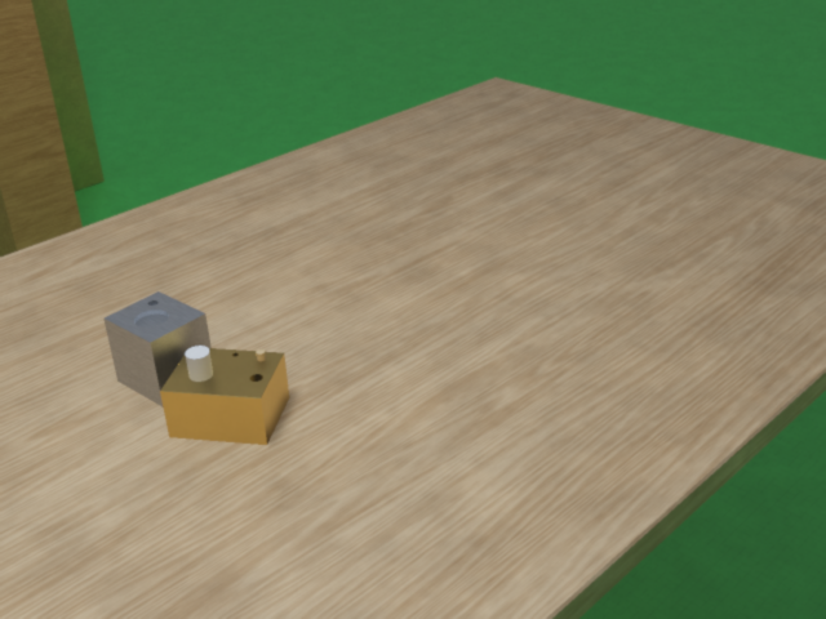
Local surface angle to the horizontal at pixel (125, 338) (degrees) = 89
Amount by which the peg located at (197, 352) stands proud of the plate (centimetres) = 2.3
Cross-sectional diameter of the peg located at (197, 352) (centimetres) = 2.1
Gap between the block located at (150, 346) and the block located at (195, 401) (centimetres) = 0.5
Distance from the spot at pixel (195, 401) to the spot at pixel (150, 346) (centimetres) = 7.3
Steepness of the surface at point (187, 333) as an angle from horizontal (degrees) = 90
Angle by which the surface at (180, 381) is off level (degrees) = 0
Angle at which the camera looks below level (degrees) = 30
